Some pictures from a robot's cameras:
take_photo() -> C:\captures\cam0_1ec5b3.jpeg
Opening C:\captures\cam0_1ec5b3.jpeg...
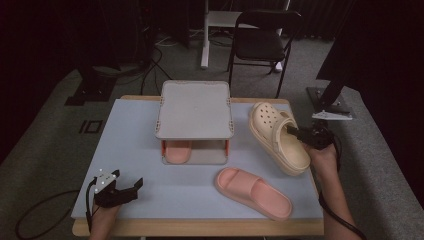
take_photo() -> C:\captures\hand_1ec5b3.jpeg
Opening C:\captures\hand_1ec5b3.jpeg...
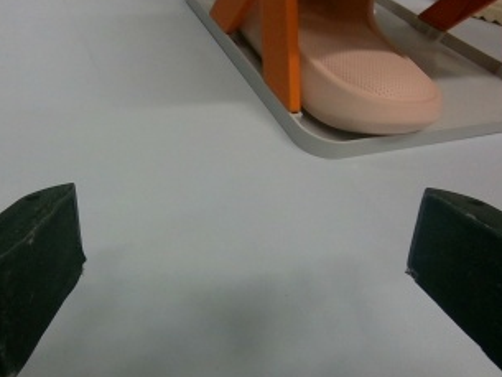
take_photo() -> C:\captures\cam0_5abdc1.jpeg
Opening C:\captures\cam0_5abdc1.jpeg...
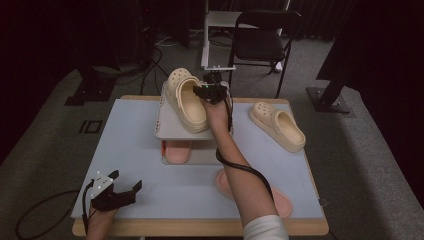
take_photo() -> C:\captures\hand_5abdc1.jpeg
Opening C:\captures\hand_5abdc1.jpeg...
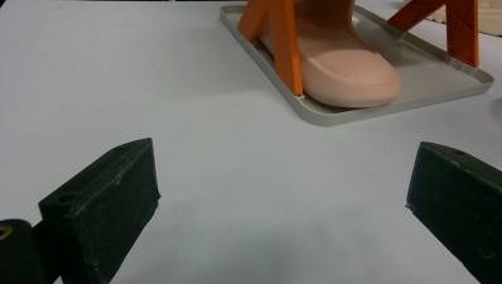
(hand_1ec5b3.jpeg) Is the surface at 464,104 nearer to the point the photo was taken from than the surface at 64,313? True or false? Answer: false
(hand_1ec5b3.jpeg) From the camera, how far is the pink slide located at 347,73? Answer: approx. 8.3 inches
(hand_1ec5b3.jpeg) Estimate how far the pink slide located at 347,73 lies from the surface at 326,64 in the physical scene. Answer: approx. 0.5 inches
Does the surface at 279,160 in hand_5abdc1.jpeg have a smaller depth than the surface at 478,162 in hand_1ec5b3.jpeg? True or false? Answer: true
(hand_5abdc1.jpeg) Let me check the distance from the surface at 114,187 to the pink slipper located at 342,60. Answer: approx. 8.1 inches
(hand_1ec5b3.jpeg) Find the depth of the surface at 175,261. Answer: approx. 5.7 inches
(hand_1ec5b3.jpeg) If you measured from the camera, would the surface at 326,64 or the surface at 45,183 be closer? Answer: the surface at 45,183
